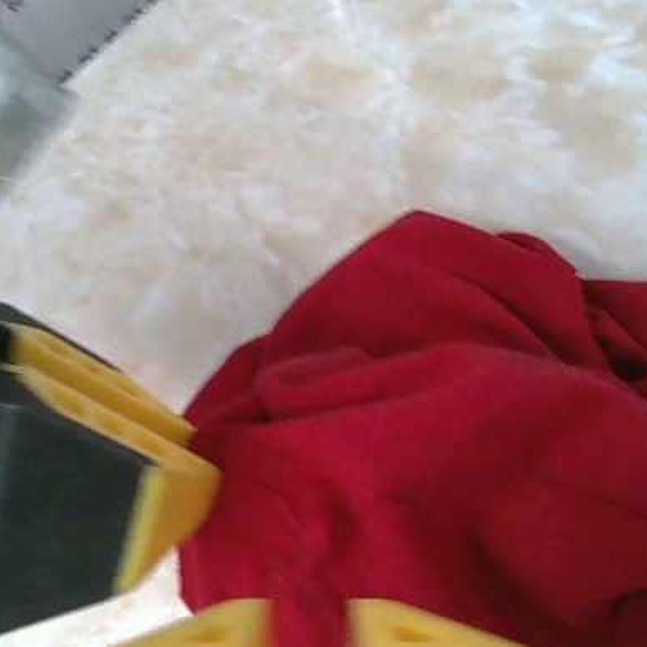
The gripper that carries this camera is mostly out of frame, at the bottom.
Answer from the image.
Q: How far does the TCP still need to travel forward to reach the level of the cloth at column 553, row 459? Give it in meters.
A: 0.081 m
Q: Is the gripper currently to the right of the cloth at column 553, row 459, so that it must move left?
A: nope
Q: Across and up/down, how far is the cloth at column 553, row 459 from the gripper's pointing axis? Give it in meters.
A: right 0.066 m / down 0.023 m
